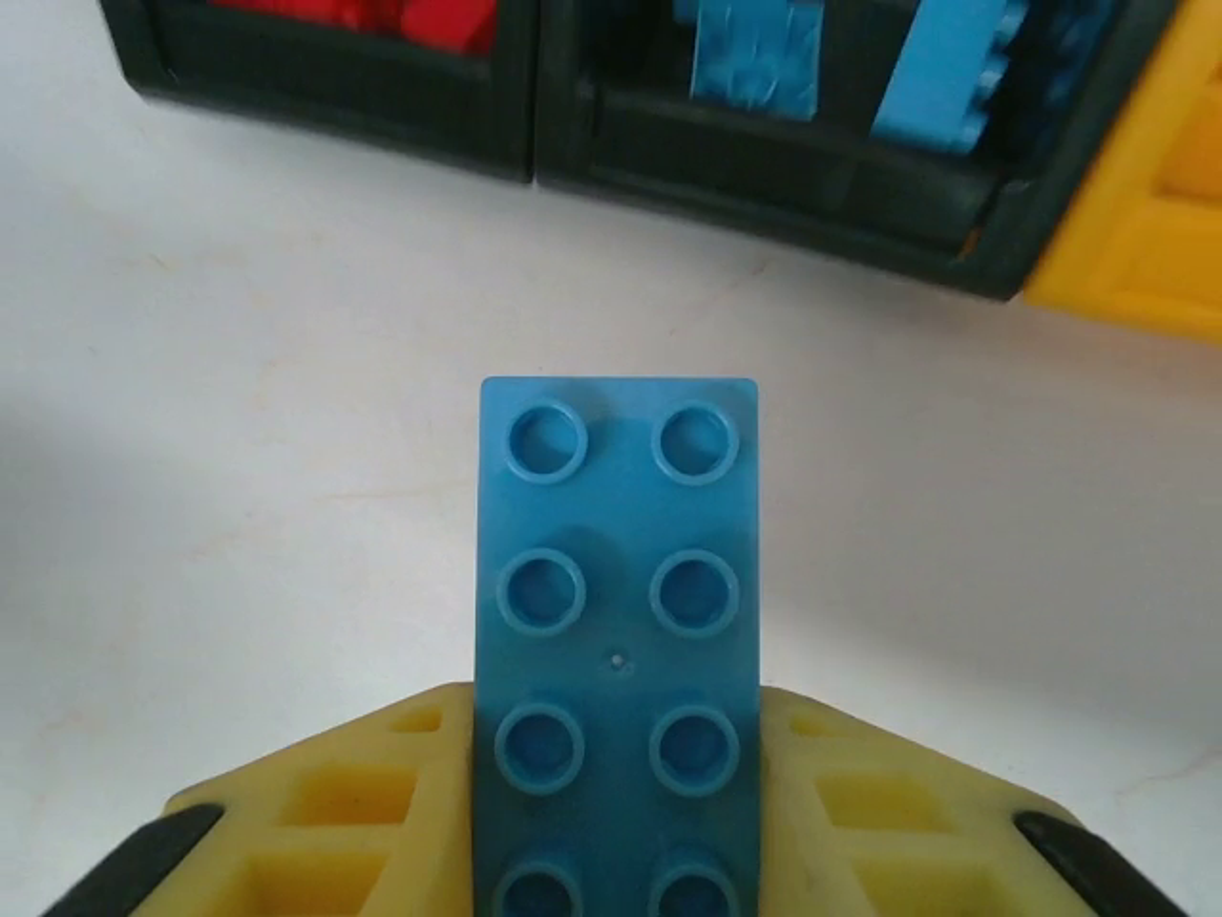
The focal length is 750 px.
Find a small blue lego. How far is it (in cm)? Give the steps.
Location: (951, 62)
Edge pixels: (902, 50), (997, 84)
Size in pixels = sqrt((997 - 902)**2 + (84 - 50)**2) = 101 px
Actual size ~ 2.5 cm
Depth = focal length * actual size / size in pixels = 750 * 2.5 / 101 = 18.6 cm
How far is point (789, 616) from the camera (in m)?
0.192
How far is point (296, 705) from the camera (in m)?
0.201
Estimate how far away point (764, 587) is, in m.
0.194
